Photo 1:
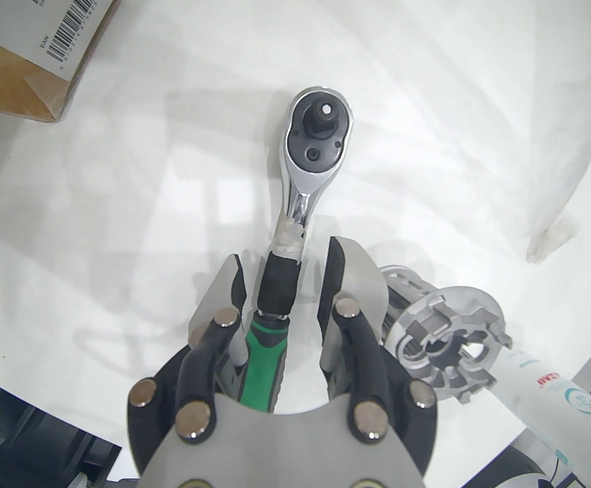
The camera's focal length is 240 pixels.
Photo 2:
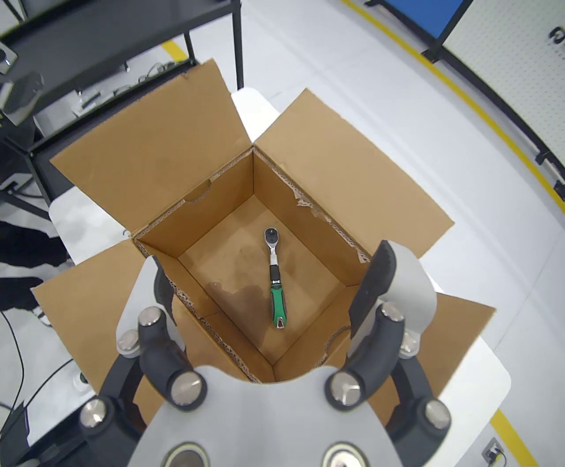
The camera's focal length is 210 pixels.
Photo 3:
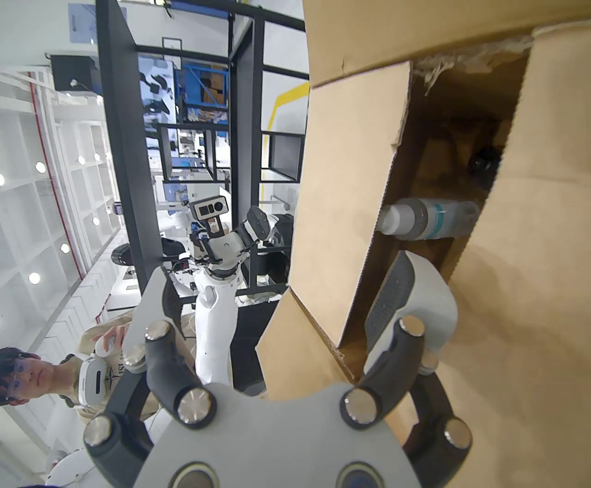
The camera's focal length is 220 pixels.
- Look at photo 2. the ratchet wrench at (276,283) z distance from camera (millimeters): 418
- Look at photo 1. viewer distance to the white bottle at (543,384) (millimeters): 135
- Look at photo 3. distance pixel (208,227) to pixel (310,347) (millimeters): 287
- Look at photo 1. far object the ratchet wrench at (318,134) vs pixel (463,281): pixel (463,281)
